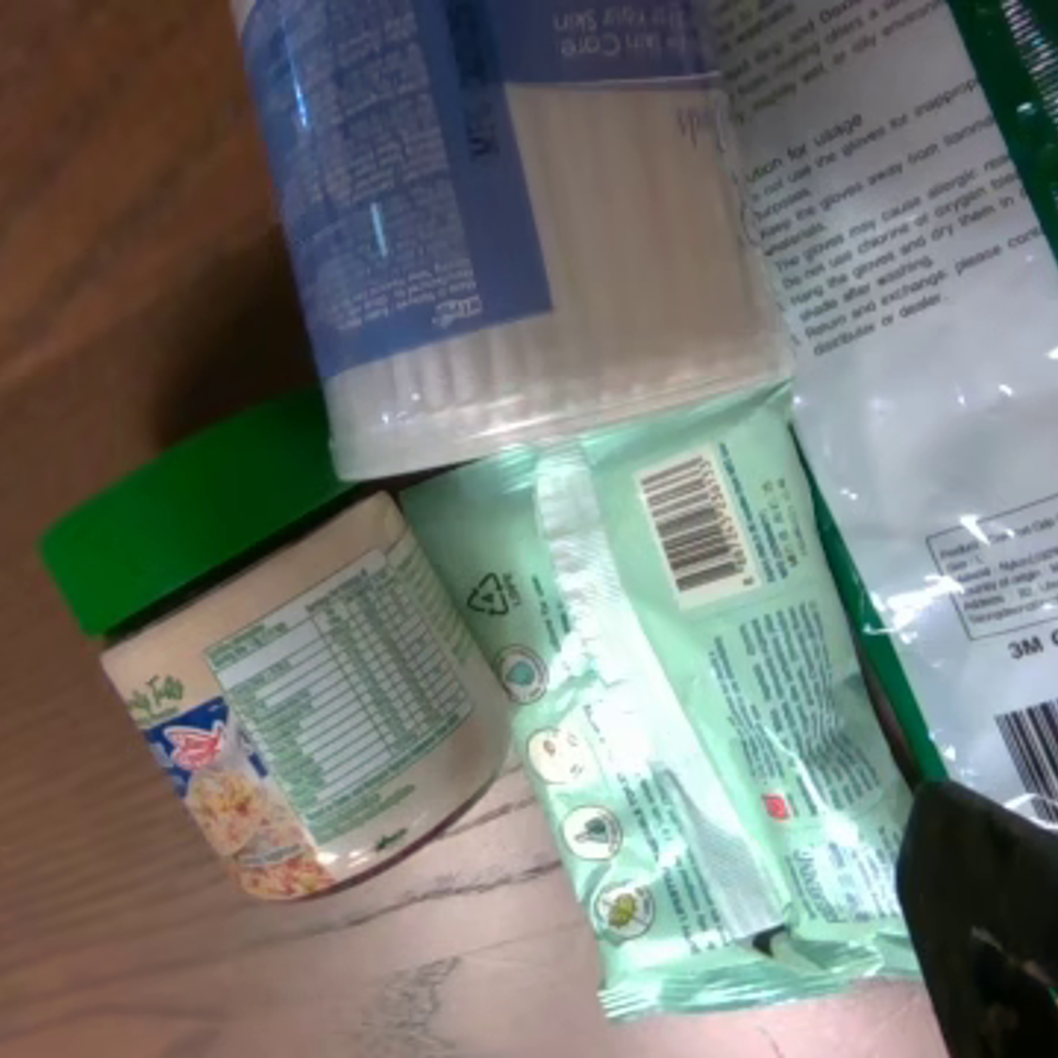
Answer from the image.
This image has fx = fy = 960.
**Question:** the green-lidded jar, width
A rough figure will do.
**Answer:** That'd be about 0.06 m.

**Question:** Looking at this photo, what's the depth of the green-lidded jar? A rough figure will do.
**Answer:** That's 0.16 m.

